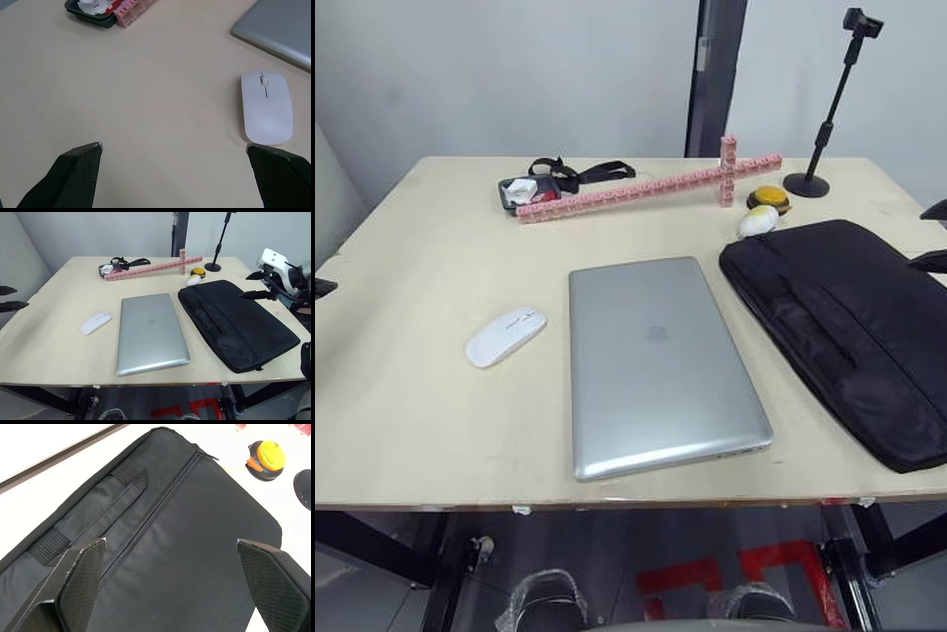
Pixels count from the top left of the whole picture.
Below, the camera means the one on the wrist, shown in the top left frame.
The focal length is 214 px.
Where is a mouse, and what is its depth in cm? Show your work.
Position in the image: (266, 106)
Edges: (243, 109), (292, 106)
Size in pixels = √((292 - 243)² + (109 - 106)²) = 49 px
Real size ≈ 5.7 cm
Depth = focal length × real size / size in pixels = 214 × 5.7 / 49 = 24.9 cm
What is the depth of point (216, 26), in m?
0.37
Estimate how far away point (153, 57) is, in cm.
36.8
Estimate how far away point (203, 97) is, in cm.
30.7
